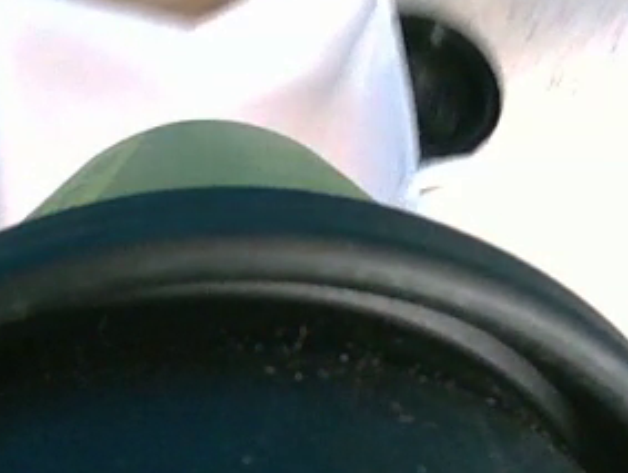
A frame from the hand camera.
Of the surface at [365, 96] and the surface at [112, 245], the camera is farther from the surface at [365, 96].
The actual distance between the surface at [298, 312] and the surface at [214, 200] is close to 1 cm.
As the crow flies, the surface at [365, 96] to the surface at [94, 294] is 19 cm.
